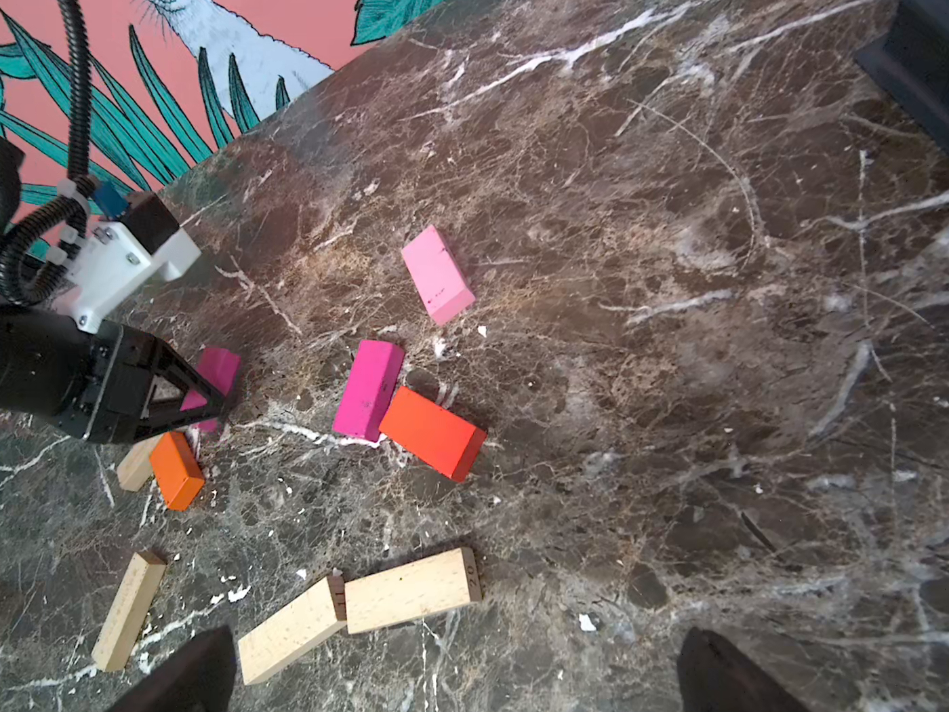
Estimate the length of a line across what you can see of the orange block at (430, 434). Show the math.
True size ≈ 2.9 cm
Endpoints: (417, 457), (445, 410)
Size in pixels = √((445 - 417)² + (457 - 410)²) = 55 px
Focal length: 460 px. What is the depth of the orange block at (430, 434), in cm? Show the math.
Distance = focal length × true size / size in pixels = 460 × 2.9 / 55 = 24.3 cm
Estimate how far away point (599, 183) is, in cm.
27.3
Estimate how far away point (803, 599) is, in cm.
17.3
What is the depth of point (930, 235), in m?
0.188
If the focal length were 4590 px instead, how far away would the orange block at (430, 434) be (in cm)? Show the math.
Distance = focal length × true size / size in pixels = 4590 × 2.9 / 55 = 242.0 cm
